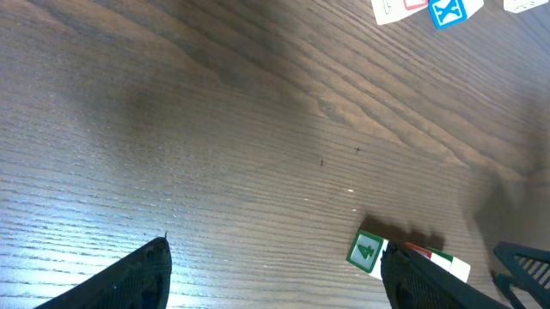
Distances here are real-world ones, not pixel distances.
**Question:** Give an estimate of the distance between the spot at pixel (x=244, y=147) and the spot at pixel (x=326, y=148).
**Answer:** 0.070 meters.

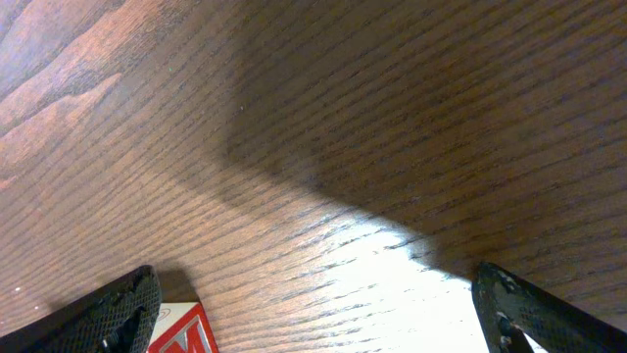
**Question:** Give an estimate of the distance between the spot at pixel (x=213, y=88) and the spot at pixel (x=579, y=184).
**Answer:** 0.114 meters.

